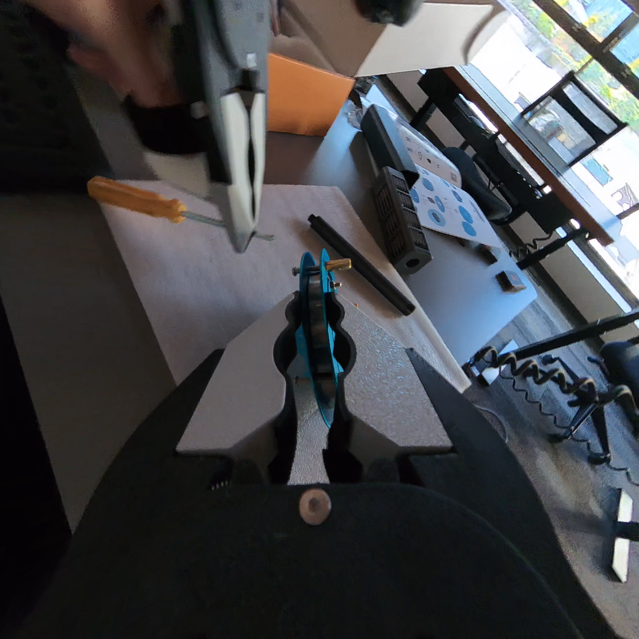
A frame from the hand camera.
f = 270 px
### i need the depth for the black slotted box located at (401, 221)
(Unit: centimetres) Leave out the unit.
35.8

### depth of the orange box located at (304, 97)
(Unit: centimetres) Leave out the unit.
35.4

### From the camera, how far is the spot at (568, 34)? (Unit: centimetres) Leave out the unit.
230.0

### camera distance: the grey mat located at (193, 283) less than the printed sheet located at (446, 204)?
yes

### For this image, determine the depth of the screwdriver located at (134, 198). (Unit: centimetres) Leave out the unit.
17.8

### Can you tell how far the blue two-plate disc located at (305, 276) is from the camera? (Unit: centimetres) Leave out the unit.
14.7

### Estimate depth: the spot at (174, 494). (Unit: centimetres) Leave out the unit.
5.5

